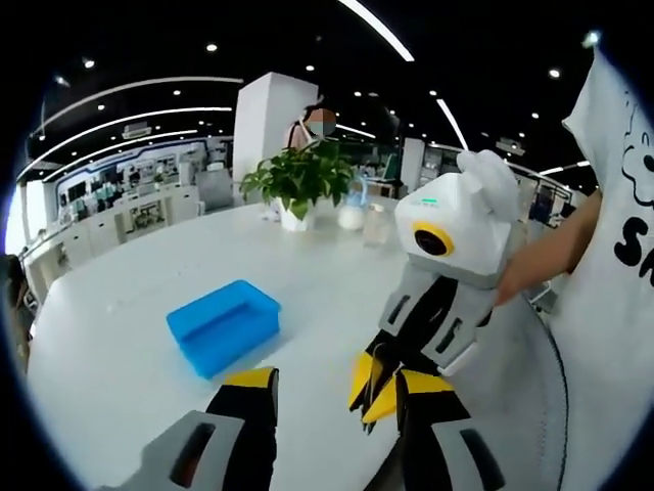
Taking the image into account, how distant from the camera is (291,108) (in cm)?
238.7

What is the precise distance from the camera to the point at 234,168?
2.75 metres

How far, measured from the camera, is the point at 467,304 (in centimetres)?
12.5

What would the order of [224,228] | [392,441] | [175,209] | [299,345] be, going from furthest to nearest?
1. [175,209]
2. [224,228]
3. [299,345]
4. [392,441]

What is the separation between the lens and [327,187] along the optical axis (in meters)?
0.66

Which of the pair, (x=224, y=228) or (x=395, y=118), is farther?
(x=395, y=118)

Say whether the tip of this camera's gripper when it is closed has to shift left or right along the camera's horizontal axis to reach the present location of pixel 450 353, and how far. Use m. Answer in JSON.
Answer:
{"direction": "right", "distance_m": 0.068}

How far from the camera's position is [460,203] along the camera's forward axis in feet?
0.34

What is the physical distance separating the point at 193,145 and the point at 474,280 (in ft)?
17.99

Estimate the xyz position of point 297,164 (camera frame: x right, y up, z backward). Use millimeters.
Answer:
(-130, 316, -626)

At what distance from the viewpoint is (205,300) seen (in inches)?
12.61

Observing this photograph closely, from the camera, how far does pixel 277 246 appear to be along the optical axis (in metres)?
0.65

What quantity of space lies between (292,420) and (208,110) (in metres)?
5.09

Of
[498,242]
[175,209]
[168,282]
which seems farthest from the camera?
[175,209]

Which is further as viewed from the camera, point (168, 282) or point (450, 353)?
point (168, 282)

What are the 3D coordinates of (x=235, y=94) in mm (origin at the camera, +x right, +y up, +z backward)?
(-1980, 3240, -2823)

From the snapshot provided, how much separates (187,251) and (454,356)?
744 millimetres

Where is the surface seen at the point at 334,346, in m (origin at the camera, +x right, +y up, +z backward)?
(-0.007, -0.131, -0.326)

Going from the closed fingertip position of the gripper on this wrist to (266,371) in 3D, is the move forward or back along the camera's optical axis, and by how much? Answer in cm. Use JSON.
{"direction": "back", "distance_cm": 1.9}

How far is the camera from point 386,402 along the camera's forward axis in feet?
0.41

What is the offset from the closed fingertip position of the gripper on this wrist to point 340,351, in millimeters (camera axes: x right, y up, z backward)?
(0, -78, -201)

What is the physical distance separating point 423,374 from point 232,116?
206.58 inches

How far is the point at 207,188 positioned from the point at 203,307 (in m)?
2.17

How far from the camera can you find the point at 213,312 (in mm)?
334

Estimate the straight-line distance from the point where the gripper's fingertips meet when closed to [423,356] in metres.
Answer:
0.06

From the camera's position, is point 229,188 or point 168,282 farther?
point 229,188

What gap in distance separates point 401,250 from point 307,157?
0.45 metres
